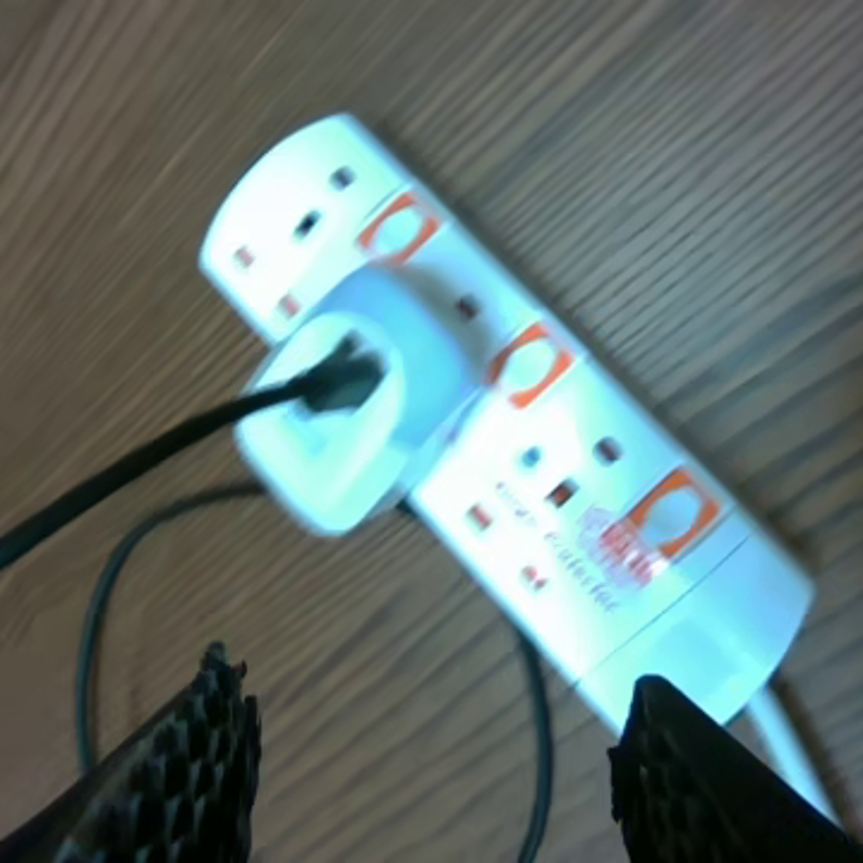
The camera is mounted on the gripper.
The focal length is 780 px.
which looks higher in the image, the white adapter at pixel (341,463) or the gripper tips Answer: the white adapter at pixel (341,463)
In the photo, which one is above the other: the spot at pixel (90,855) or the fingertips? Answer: the fingertips
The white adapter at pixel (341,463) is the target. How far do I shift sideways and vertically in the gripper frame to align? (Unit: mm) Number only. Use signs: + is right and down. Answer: (-29, 20)
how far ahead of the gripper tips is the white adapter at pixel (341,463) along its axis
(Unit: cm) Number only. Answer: 10.6
